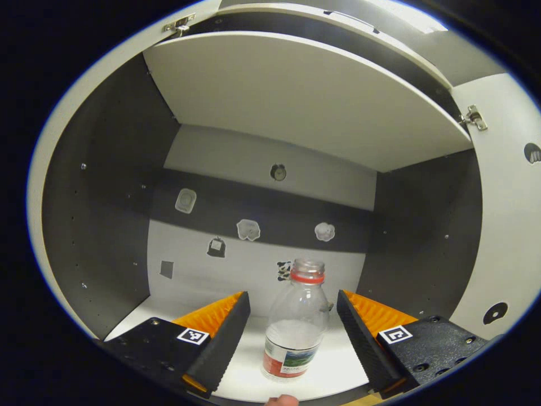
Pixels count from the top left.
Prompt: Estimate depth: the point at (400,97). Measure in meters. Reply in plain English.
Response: The z-distance from the camera to the point at (400,97) is 0.139m.

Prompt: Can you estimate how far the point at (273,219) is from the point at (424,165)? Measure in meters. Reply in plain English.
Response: The distance separating the point at (424,165) and the point at (273,219) is roughly 0.322m.

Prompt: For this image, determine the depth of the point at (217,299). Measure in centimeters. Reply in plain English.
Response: Looking through the camera, the point at (217,299) is about 30.7cm away.

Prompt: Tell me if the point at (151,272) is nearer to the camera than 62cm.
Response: Yes.

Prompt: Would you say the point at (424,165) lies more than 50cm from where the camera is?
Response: No.

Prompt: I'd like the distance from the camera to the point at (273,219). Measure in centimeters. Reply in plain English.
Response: From the lens, the point at (273,219) is about 33.2cm away.

